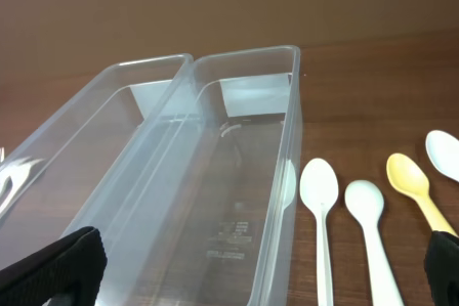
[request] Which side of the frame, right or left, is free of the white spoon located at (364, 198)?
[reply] Left
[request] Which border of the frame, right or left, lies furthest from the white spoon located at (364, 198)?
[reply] Left
